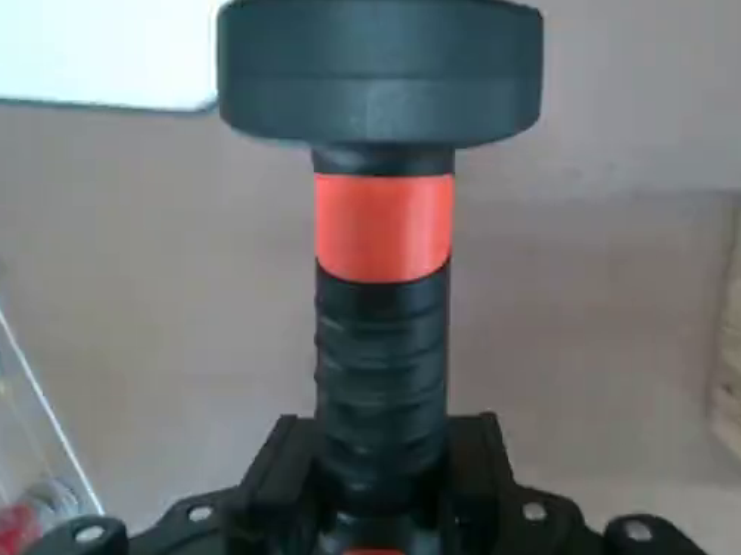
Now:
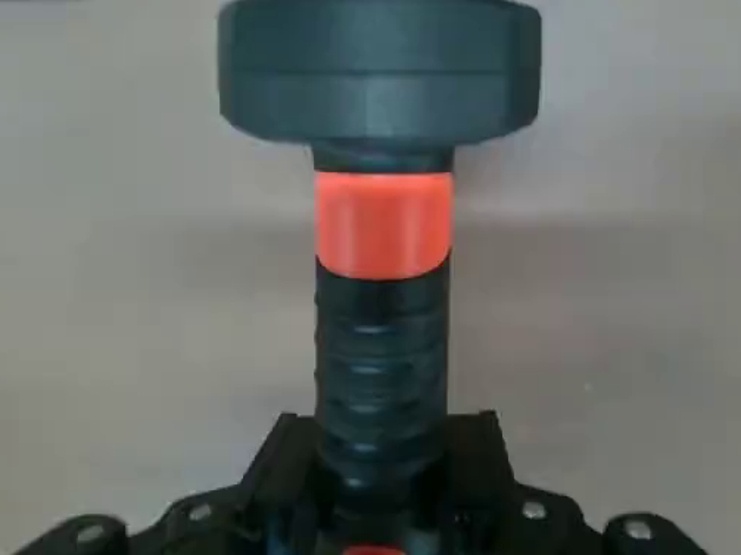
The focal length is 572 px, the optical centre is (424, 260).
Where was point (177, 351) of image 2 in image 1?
[228, 297]
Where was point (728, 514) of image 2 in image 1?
[506, 403]
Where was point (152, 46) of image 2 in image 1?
[230, 146]
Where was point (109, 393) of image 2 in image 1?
[191, 317]
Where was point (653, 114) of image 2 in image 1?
[473, 198]
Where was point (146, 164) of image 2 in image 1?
[221, 203]
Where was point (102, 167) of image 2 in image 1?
[199, 202]
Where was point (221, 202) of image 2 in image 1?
[258, 224]
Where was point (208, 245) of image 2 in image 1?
[249, 245]
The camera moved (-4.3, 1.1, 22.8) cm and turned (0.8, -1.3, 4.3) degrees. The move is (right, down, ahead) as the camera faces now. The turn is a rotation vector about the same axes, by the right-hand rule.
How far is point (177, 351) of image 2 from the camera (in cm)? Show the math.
Match in image 1: (228, 297)
Lens distortion: small
With the camera's turn undone = (228, 297) rotated by (-0.8, 1.3, -4.3) degrees = (246, 319)
Parallax in x = 246 - 177 = 69 px
Pixels from centre = 246 - 424 = -178 px
Depth = (focal length * move right - pixels from centre * move ahead) / parallax = (572 * (-4.3) - (-178) * 22.8) / 69 = (-2459.6 - (-4058.4)) / 69 = 1598.8 / 69 = 23.2 cm
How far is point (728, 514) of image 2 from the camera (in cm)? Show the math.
Match in image 1: (506, 403)
Lens distortion: small
With the camera's turn undone = (506, 403) rotated by (-0.8, 1.3, -4.3) degrees = (530, 405)
Parallax in x = 530 - 728 = -198 px
Pixels from centre = 530 - 424 = 106 px
Depth = (focal length * move right - pixels from centre * move ahead) / parallax = (572 * (-4.3) - 106 * 22.8) / (-198) = (-2459.6 - 2416.8) / (-198) = -4876.4 / (-198) = 24.6 cm
